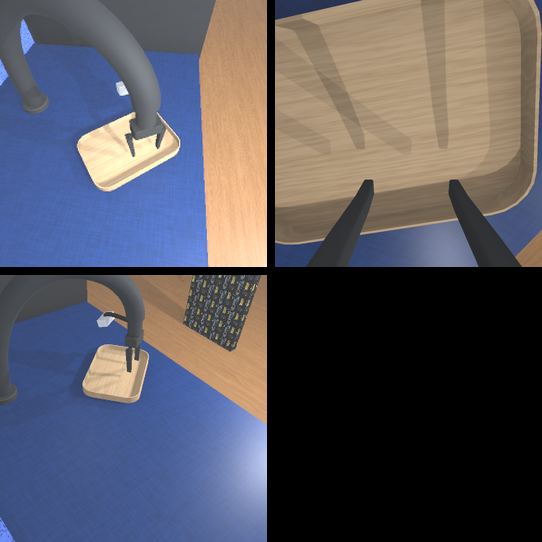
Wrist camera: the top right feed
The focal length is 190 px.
For this image, determine the depth of the surface at (x=424, y=98). Measure in millimetres.
Answer: 162
Please compare the surface at (x=279, y=41) and the surface at (x=426, y=253) and say which is nearer to the camera.
Answer: surface at (x=279, y=41)
Depth of the tray at pixel (x=403, y=111) from the viewer? Measure in millimetres.
Answer: 165
distance camera the surface at (x=409, y=108)
Measure in millimetres.
Answer: 165
How far is the tray at pixel (x=403, y=111) located from the surface at (x=424, y=98)? Measure in millimetres.
Answer: 21
what is distance of the surface at (x=367, y=156) to the camera
Measure in millimetres.
Answer: 180
Camera-wise, the surface at (x=287, y=6) or the surface at (x=275, y=124), which is closer?
Answer: surface at (x=287, y=6)
